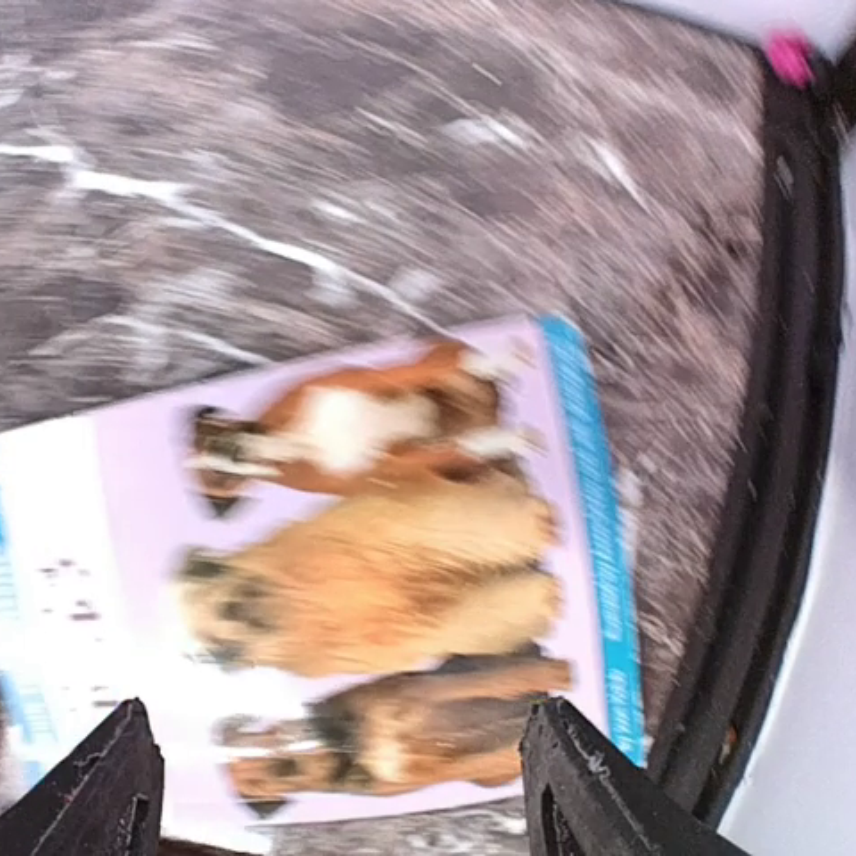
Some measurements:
The approach depth from the fingertips to the book at (341,560) is about 9 cm.
